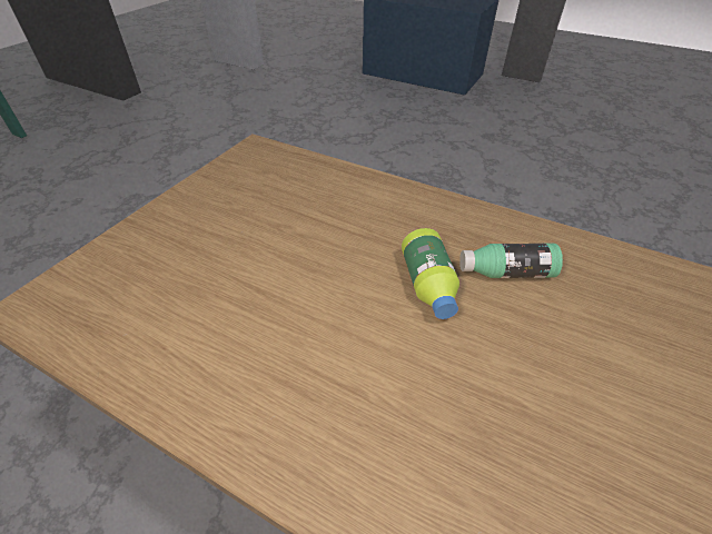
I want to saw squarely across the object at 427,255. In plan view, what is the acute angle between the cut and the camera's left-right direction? 9°.
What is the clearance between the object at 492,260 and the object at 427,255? 2.1 cm.
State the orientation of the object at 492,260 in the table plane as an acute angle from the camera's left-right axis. 1°.
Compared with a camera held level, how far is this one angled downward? 45°.
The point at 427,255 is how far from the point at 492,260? 9.4 cm.
